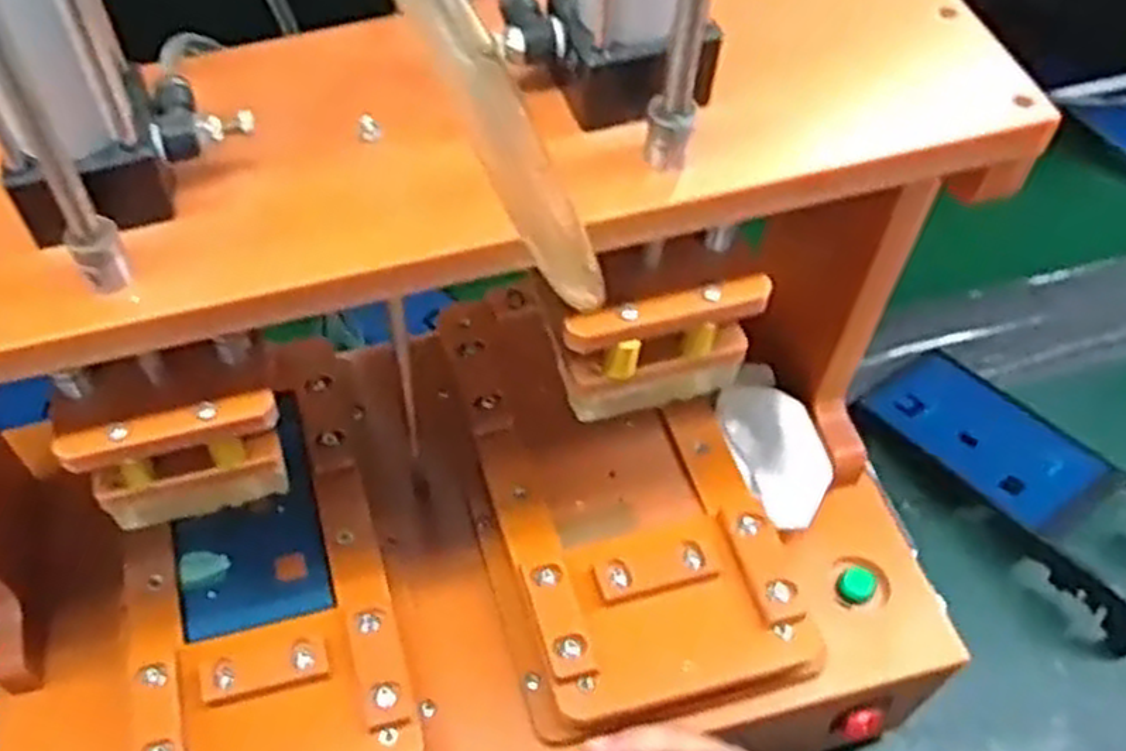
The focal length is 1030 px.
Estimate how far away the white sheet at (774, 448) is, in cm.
51.4
